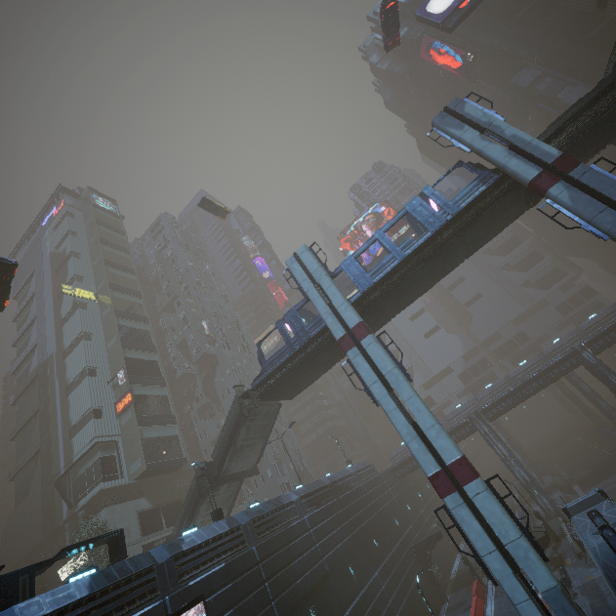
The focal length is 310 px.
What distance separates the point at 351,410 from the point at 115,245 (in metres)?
64.3

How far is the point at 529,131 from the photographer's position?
191 feet

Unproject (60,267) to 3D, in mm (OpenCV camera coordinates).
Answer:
(-43144, -6935, 54106)

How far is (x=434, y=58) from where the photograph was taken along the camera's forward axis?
6685 cm

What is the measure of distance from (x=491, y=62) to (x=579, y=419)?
72349 mm

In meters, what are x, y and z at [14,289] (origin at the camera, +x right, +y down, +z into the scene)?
(-59.42, -3.72, 62.85)

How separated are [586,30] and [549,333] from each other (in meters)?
53.1

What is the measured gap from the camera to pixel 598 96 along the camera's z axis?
17389 millimetres

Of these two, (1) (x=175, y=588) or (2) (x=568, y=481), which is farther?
(2) (x=568, y=481)

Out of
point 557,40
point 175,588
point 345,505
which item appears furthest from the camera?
point 557,40

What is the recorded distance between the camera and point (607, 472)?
128 ft

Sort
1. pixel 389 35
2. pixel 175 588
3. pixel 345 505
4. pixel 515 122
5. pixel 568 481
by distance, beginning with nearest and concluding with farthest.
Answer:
pixel 175 588
pixel 345 505
pixel 389 35
pixel 568 481
pixel 515 122

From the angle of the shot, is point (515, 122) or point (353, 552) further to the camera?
point (515, 122)

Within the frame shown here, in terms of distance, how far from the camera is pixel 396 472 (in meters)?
41.0

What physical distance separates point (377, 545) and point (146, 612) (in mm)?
22165

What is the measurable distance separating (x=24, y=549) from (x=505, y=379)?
68677mm

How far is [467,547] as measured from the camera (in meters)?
40.2

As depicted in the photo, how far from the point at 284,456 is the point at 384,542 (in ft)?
81.8

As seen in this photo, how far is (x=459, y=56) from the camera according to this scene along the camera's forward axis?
2367 inches

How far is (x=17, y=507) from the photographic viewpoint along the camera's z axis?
1596 inches

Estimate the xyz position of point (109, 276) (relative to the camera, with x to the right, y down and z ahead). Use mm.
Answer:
(-32956, -5167, 51757)

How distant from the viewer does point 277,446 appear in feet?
174
